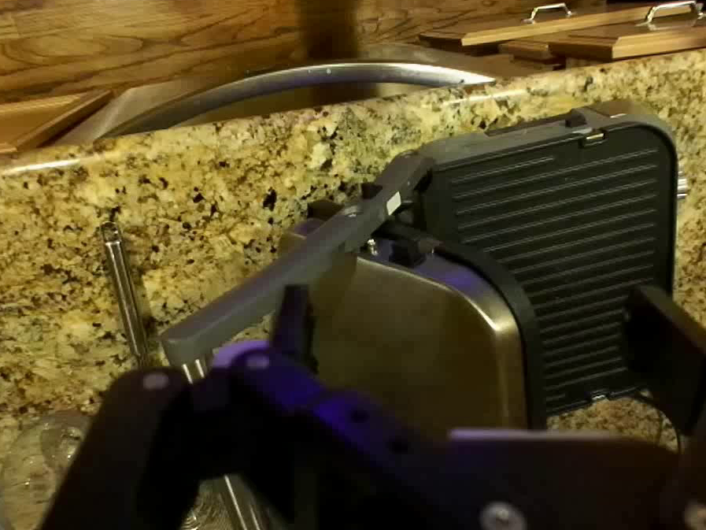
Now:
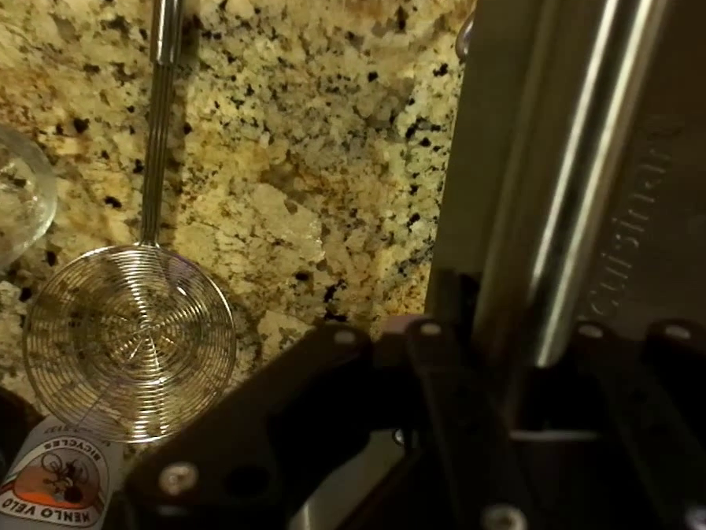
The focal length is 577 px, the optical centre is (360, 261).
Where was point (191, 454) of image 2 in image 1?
on the gripper
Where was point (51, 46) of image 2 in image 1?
[74, 359]
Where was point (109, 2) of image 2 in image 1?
[99, 327]
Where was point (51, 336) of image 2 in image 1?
hidden
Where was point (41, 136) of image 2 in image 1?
[82, 407]
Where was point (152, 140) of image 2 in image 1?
hidden
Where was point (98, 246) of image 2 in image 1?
hidden
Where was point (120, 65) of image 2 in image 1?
[115, 356]
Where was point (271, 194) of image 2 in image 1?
hidden
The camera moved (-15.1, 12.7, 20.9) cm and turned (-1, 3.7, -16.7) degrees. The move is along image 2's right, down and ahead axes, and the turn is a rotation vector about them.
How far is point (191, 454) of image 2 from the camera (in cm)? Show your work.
Same point in image 1: it moves with the camera, so can't triangulate
Depth ≈ 8.9 cm
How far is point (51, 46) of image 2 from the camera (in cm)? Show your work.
Same point in image 1: (74, 359)
Lens distortion: small
Without the rotation = (74, 359) rotated by (1, -3.7, 16.7) degrees = (11, 257)
Parallax in y = 257 - 46 = 211 px
Pixels from centre = 257 - 261 = -4 px
Depth = (focal length * move down - pixels from centre * move ahead) / parallax = (577 * 12.7 - (-4) * 20.9) / 211 = (7327.9 - (-83.6)) / 211 = 7411.5 / 211 = 35.1 cm
